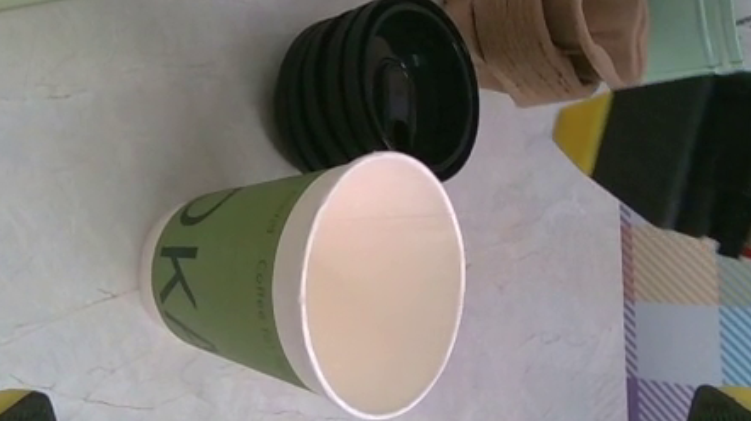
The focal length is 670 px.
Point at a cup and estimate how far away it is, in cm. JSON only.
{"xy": [320, 280], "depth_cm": 27.8}
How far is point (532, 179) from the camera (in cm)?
55.0
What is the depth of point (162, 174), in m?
0.28
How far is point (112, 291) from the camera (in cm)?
26.3
